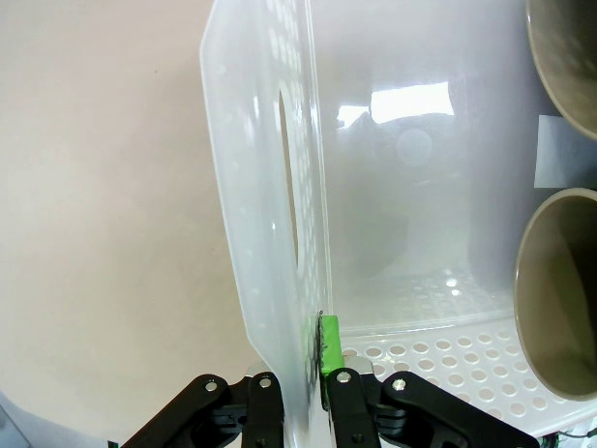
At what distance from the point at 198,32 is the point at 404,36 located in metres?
0.094

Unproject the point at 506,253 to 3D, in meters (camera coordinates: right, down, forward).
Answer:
(0.119, 0.017, 0.176)

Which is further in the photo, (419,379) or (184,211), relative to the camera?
(184,211)

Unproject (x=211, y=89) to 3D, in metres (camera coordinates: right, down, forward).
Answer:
(-0.016, -0.025, 0.061)

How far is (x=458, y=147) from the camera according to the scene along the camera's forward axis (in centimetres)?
15.2

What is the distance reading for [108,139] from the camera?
0.166 metres

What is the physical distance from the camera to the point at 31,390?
284 mm

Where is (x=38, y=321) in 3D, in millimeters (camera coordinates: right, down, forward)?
(-222, 82, 232)

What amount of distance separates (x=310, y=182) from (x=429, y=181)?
0.189 ft

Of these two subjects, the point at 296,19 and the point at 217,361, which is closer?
the point at 296,19

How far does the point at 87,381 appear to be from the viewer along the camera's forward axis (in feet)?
0.819

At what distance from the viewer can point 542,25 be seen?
12.0 cm

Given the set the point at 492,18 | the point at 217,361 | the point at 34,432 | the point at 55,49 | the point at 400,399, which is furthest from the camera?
the point at 34,432

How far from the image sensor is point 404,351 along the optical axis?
187 mm

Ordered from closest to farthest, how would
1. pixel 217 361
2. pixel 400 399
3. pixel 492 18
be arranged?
1. pixel 400 399
2. pixel 492 18
3. pixel 217 361

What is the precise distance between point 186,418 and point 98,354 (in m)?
0.201

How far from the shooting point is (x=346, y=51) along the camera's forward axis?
0.467ft

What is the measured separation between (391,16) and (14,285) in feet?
1.061

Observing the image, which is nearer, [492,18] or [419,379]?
[419,379]

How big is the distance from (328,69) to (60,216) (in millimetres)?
182

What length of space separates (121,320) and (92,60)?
166mm

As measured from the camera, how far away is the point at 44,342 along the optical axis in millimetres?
240

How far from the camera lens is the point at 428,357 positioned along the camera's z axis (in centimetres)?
18.1
